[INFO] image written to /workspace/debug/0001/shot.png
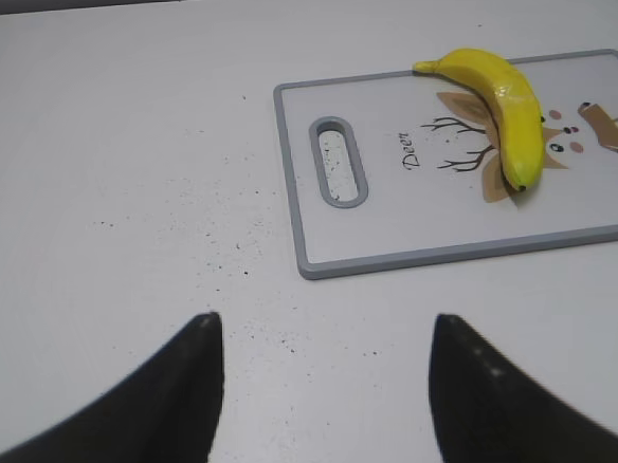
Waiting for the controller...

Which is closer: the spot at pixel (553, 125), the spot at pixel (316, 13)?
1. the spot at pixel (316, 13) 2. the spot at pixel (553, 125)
2

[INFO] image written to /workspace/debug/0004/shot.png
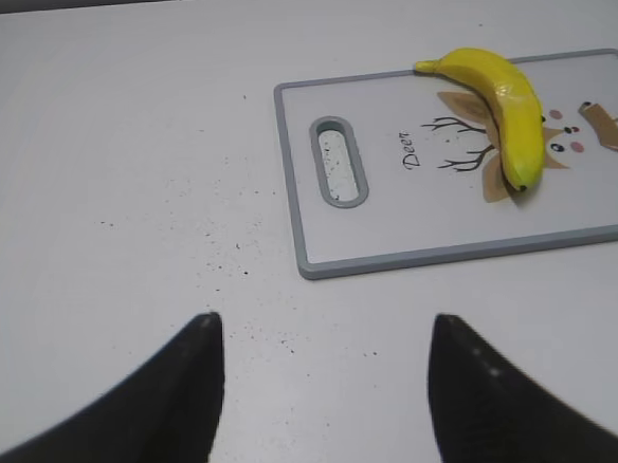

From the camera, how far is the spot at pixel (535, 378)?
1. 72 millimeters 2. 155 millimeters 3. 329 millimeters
3

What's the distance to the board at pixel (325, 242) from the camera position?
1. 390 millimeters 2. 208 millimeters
1

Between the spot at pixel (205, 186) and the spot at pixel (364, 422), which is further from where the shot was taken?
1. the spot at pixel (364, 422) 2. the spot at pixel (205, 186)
2

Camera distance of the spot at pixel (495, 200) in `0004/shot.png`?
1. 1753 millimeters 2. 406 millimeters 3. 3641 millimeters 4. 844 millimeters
2

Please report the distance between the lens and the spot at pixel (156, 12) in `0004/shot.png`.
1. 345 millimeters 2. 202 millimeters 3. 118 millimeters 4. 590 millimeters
4

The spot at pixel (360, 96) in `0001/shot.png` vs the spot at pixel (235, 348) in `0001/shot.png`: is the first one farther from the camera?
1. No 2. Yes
2

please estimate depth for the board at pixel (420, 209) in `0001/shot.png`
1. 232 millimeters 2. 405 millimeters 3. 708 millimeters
2

